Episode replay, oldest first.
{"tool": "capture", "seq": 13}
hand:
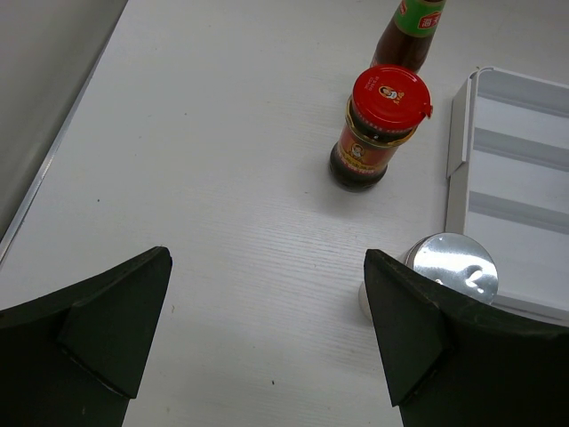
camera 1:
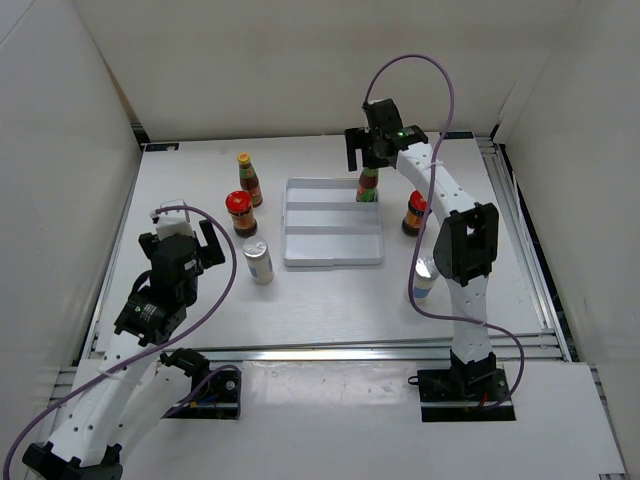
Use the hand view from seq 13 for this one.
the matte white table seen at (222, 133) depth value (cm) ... 43
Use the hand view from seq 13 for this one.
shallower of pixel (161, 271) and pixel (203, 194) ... pixel (161, 271)
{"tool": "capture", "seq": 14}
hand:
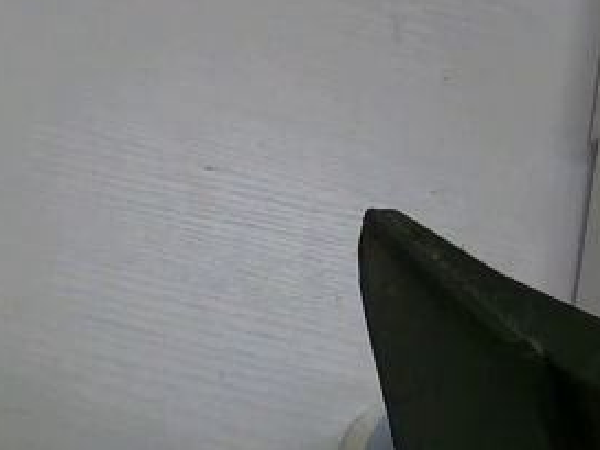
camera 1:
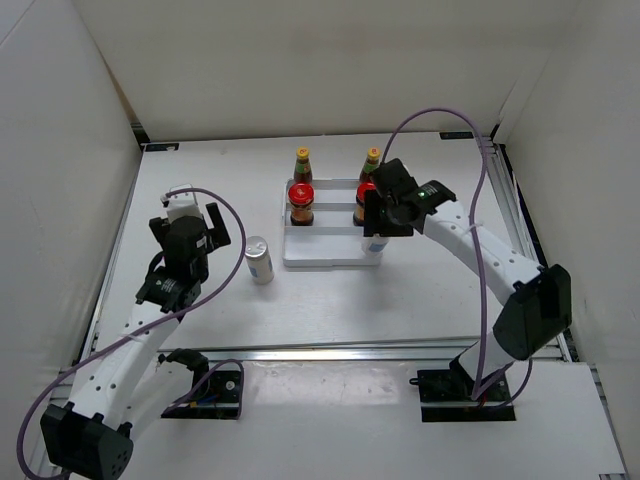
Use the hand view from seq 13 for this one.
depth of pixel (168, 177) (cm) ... 41
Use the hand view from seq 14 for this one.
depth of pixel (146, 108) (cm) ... 37
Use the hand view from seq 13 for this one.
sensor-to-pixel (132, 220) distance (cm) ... 39
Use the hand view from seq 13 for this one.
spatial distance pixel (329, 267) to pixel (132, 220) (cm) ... 22
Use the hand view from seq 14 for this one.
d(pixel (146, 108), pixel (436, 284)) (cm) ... 28
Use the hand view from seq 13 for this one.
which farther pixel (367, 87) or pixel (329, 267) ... pixel (329, 267)
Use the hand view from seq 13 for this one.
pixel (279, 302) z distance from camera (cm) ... 36
